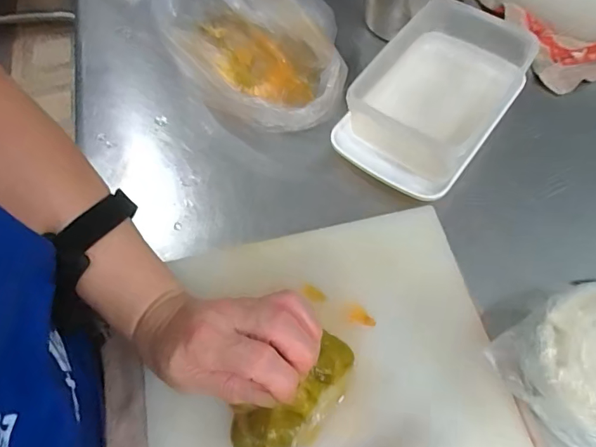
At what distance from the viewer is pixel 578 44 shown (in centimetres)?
51.8

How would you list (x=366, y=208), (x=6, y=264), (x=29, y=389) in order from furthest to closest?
(x=366, y=208) > (x=29, y=389) > (x=6, y=264)

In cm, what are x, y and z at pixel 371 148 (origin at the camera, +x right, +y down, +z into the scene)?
(7.8, -8.0, 46.5)

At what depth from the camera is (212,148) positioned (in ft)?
1.56

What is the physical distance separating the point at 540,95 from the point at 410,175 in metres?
0.20

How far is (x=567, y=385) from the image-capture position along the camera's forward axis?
28.7cm

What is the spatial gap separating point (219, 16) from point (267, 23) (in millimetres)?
108

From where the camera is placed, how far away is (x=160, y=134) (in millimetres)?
493

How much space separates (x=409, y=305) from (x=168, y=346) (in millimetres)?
192

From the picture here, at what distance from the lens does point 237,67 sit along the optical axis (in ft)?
1.70

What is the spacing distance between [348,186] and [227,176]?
127mm

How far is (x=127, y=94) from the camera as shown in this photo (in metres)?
0.54

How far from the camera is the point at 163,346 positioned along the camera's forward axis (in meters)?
0.28

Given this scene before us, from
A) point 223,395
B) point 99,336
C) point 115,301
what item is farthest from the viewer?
point 99,336

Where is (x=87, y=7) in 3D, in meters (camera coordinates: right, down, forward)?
(-0.290, -0.299, 0.624)

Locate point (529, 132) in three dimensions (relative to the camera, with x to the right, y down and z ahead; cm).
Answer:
(25.8, -10.1, 48.0)

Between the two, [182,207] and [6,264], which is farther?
[182,207]

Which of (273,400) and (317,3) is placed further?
(317,3)

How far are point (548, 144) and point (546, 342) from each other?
264 mm

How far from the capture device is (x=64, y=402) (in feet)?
0.85

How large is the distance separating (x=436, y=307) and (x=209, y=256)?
0.659 feet

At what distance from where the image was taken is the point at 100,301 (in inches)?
12.09

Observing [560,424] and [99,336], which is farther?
[99,336]
